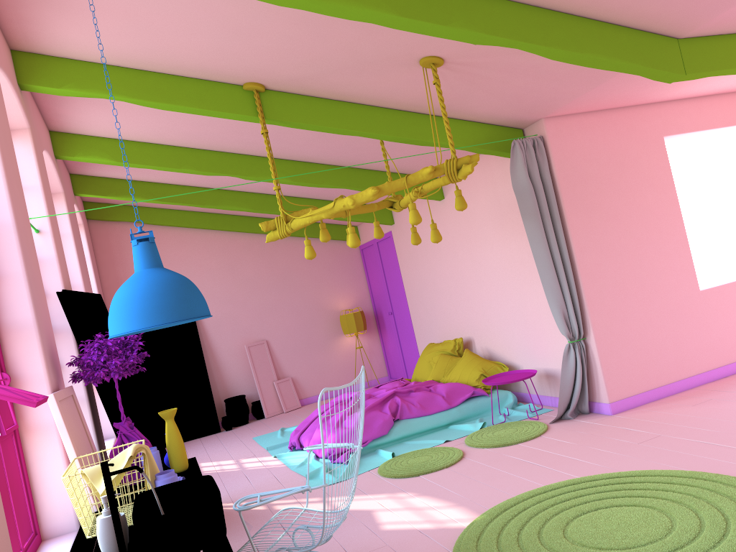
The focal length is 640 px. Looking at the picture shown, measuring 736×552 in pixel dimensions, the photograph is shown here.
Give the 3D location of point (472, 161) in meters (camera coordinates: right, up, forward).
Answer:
(0.81, 0.94, 4.94)

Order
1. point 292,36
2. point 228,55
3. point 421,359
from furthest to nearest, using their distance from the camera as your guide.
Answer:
1. point 421,359
2. point 228,55
3. point 292,36

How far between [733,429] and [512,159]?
2.98 meters

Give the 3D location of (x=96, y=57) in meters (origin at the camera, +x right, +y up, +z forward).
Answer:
(-2.17, 1.81, 5.10)

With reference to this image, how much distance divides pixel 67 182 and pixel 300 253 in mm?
4369

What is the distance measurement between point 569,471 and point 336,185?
448 centimetres

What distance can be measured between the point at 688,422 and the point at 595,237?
191 cm

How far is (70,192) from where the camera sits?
8.14 m

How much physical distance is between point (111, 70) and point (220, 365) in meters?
6.43

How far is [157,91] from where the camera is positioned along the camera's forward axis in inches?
210

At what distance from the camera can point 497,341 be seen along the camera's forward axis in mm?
7823

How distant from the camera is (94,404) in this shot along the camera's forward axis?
18.2 ft

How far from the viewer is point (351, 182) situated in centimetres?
796

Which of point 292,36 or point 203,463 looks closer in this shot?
point 292,36

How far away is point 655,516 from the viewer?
358cm

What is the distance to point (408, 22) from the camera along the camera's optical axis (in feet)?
12.9

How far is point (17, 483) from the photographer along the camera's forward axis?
329cm

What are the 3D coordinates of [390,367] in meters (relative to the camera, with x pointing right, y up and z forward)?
(0.41, -1.54, 11.63)

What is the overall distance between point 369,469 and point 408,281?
437cm

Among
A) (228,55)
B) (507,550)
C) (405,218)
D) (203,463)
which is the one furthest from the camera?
(405,218)

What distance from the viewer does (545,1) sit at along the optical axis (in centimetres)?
413

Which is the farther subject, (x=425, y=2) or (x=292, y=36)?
(x=292, y=36)

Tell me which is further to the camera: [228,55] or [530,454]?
[530,454]
